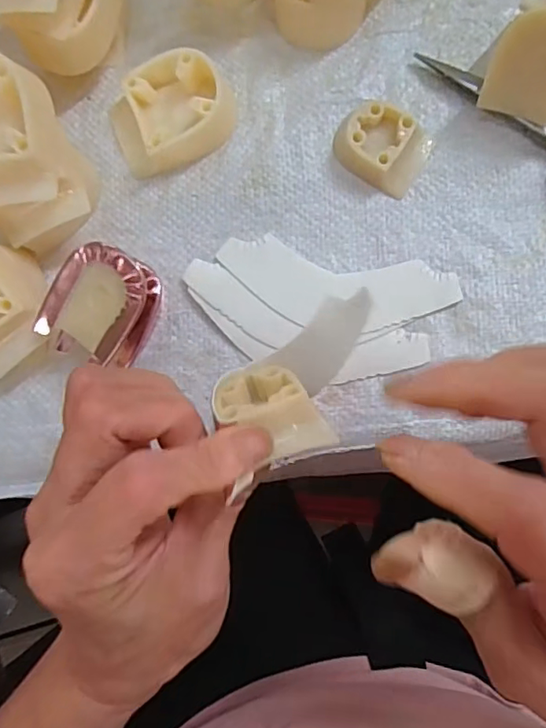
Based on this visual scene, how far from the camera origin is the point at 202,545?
0.174 metres

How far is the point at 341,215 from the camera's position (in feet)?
0.887

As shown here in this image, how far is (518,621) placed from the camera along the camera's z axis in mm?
143

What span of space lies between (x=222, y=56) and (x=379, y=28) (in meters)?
0.083

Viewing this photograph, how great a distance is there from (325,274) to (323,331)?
0.246 feet

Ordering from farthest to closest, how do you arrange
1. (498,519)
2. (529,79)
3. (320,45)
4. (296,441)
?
(320,45) → (529,79) → (296,441) → (498,519)

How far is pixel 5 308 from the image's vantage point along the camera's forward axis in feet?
0.786

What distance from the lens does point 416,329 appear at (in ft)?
0.847

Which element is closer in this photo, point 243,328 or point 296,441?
point 296,441

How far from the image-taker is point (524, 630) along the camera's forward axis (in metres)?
0.142

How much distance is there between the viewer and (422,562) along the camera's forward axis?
13.6cm

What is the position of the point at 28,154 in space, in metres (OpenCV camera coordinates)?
(-0.104, -0.089, 0.227)

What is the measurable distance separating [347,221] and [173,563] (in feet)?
0.595

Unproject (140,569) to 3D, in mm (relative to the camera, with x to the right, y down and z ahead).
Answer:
(-41, 64, 166)

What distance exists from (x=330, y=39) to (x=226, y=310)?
0.151 m

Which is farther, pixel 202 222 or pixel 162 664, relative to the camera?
pixel 202 222

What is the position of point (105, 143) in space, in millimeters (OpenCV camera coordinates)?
(-89, -117, 284)

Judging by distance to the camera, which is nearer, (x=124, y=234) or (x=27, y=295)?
(x=27, y=295)

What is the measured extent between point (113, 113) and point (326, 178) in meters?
0.119

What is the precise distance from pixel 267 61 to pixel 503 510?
0.835 feet

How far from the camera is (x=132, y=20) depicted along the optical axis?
289mm

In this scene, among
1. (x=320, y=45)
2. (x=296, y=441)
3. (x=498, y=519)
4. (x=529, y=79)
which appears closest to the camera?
(x=498, y=519)

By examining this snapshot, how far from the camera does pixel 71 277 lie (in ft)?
0.783
